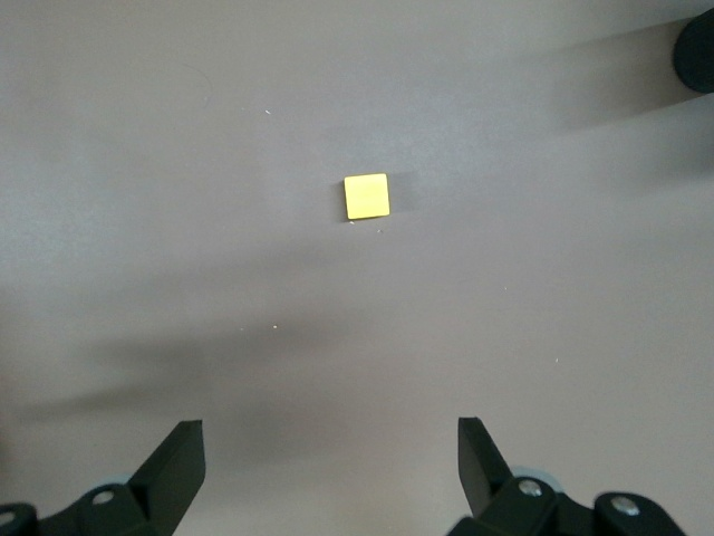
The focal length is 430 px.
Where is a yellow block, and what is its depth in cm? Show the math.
Location: (365, 190)
Endpoints: (365, 176), (369, 217)
Size in pixels = sqrt((369 - 365)^2 + (217 - 176)^2) = 41 px
Physical size ≈ 4.8 cm
Distance = focal length * physical size / size in pixels = 430 * 4.8 / 41 = 50.3 cm
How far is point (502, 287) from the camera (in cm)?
57.7
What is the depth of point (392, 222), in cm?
56.0
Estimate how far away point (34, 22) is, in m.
0.509
